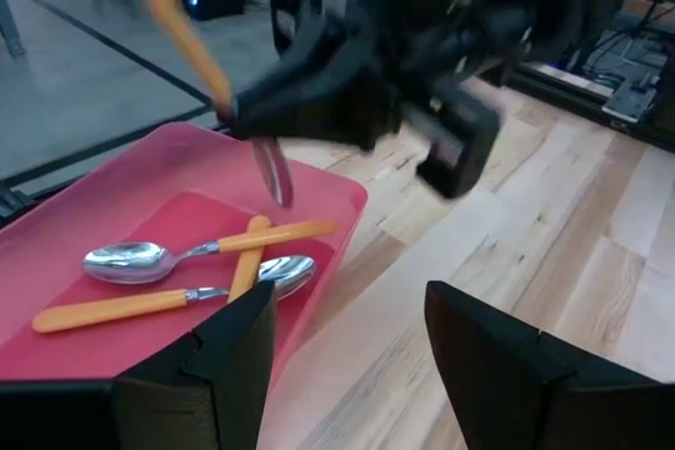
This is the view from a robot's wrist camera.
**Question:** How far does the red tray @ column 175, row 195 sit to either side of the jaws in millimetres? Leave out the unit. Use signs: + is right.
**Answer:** -140

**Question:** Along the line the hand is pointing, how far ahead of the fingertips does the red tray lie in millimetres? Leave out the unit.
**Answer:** 267

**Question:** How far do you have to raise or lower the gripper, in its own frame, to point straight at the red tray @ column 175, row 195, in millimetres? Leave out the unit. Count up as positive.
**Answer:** -44

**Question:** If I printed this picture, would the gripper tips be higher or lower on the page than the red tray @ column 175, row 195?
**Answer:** lower

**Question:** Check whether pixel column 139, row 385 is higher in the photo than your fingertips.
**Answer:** no

